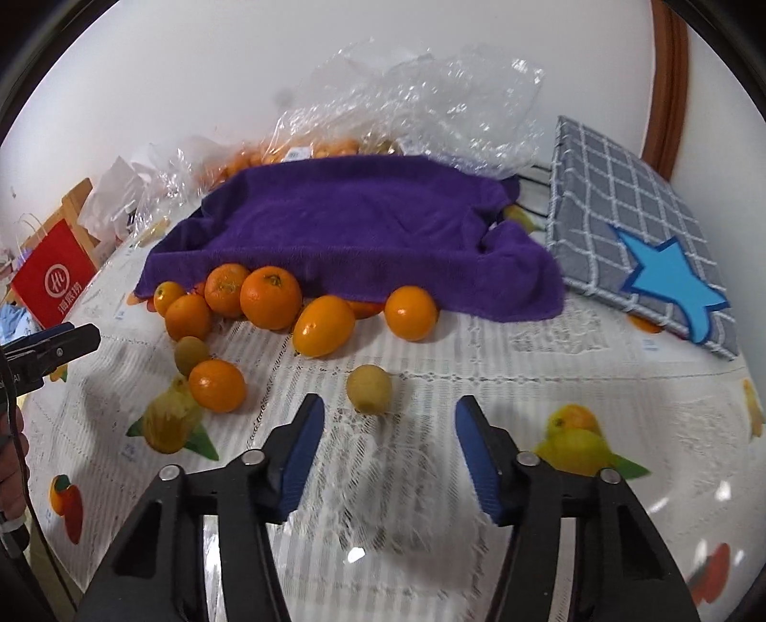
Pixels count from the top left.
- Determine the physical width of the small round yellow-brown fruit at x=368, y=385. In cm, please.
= 2.4
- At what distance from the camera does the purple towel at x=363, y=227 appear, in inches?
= 10.4
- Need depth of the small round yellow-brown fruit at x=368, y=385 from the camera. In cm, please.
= 14.9
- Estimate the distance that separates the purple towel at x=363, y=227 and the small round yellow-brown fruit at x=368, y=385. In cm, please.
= 16.7
